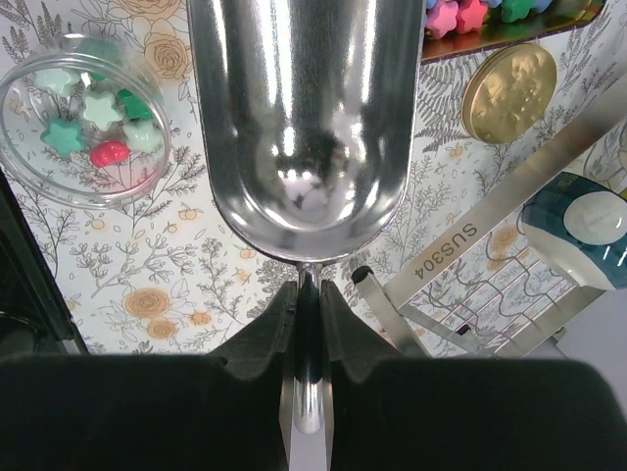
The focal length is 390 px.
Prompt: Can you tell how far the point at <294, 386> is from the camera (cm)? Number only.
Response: 11.5

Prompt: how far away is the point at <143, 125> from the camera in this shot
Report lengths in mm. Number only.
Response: 249

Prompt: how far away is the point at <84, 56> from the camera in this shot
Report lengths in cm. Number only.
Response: 19.5

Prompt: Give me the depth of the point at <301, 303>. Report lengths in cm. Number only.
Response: 12.1

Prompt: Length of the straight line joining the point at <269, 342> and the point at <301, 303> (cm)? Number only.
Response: 3.5

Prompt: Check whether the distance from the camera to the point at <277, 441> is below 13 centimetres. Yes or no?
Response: yes

